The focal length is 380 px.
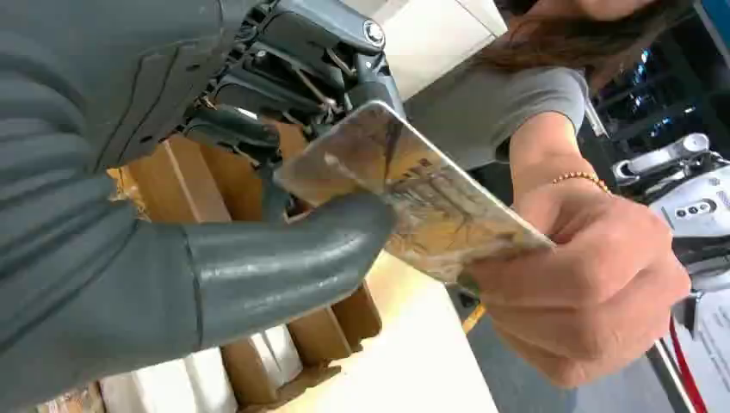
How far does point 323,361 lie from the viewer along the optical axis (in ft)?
0.82

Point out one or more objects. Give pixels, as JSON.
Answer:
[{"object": "card", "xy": [413, 202]}]
